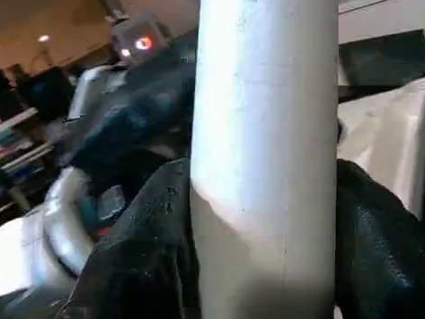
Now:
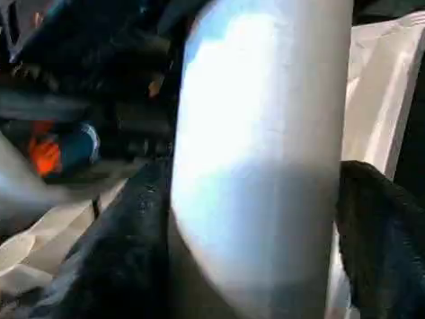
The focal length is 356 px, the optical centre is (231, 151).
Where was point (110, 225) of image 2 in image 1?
on the gripper
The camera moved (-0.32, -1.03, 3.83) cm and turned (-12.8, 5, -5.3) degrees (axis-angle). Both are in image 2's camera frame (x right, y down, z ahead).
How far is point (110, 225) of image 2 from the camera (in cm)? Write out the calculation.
Match in image 1: it moves with the camera, so can't triangulate
Depth by eye: about 7.3 cm
